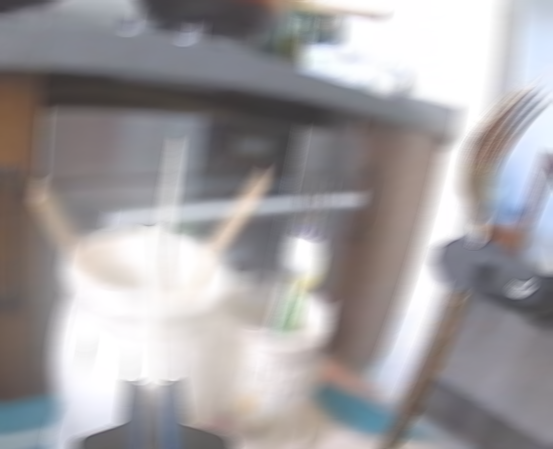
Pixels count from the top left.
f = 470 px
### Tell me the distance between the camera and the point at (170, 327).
20.4 centimetres

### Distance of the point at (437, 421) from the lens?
128.2 centimetres

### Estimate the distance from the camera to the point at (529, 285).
15.1 centimetres

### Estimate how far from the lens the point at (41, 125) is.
39.1 centimetres

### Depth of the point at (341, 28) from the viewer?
129.6 centimetres

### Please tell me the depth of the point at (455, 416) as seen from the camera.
133.1 centimetres

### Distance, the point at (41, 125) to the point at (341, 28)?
111.1 centimetres

